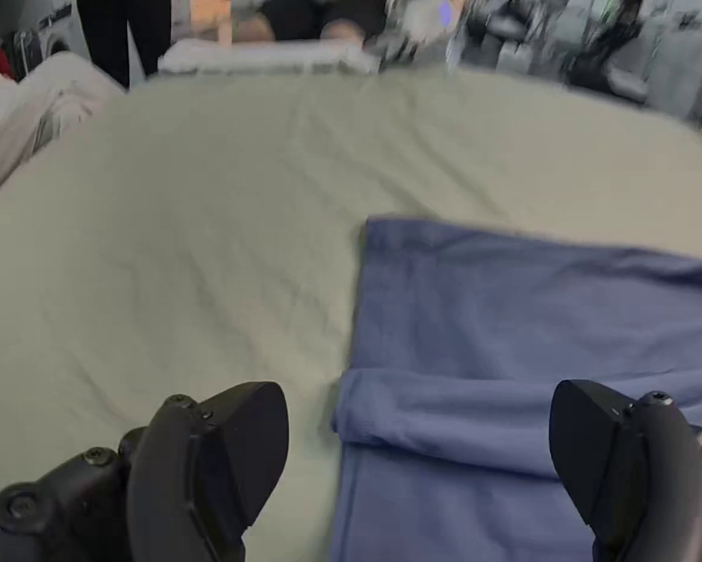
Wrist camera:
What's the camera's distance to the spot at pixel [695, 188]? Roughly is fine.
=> 0.38m
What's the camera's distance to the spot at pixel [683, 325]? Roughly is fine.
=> 0.22m
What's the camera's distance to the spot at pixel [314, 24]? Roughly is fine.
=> 0.95m
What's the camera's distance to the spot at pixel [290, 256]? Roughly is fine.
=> 0.30m
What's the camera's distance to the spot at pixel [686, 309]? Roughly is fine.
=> 0.23m
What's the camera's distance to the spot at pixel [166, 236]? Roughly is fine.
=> 0.32m
